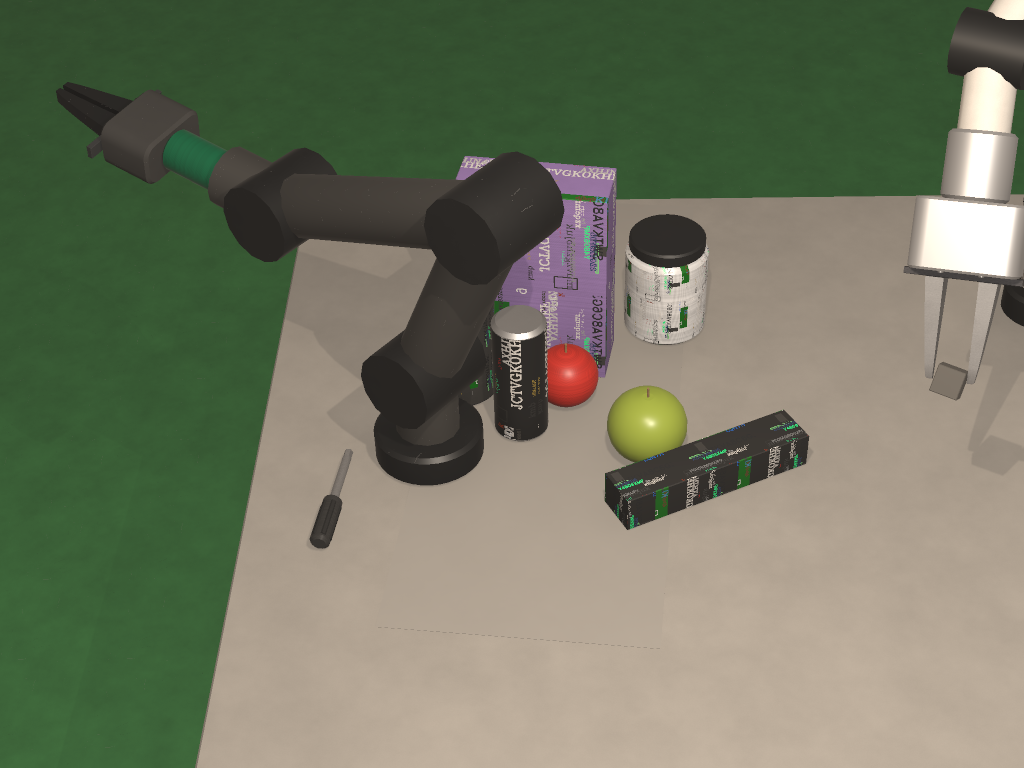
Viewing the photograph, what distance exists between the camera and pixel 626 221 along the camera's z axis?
1.949m

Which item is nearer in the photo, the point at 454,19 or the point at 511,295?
the point at 511,295

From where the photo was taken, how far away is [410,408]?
1.555 metres

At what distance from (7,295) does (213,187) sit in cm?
167.6

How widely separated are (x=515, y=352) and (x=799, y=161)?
2.017 metres

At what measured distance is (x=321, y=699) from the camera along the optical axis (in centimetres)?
141.5

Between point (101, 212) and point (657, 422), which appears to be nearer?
point (657, 422)

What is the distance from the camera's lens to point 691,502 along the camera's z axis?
157.8 centimetres

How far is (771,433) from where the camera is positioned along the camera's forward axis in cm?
160.3

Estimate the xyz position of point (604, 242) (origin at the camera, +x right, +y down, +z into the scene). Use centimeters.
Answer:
(8.9, -13.6, 162.3)

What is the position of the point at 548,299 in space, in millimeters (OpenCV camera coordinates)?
(36, -84, 1680)

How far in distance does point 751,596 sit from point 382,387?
0.387 meters

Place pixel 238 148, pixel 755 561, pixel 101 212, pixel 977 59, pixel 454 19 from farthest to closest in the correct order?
pixel 454 19 > pixel 101 212 > pixel 238 148 > pixel 755 561 > pixel 977 59

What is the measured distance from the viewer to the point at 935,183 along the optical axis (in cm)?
338.9

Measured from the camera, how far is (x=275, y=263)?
10.606 ft

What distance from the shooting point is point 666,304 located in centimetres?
172.9

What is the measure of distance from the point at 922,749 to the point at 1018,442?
0.401 m
